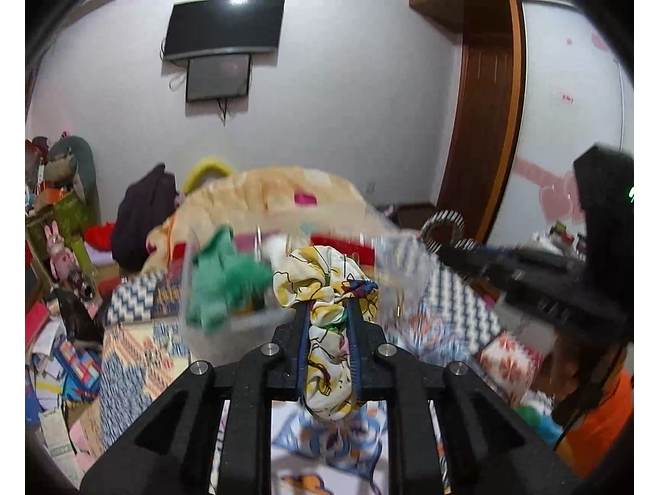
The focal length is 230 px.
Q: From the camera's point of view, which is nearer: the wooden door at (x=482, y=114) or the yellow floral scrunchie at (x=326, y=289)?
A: The yellow floral scrunchie
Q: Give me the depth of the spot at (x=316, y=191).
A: 0.86 m
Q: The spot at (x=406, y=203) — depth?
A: 2.29 m
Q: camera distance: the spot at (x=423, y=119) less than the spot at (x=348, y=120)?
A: No
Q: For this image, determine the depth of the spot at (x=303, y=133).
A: 1.51 m
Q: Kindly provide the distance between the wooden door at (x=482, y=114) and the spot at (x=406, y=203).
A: 1.22 m
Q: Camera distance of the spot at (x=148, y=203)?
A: 0.64 m
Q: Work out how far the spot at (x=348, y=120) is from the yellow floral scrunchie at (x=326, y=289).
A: 1.75 m
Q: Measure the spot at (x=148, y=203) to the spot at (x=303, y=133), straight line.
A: 1.17 m
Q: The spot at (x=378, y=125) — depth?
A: 1.69 m
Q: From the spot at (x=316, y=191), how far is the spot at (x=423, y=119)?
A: 1.64 m
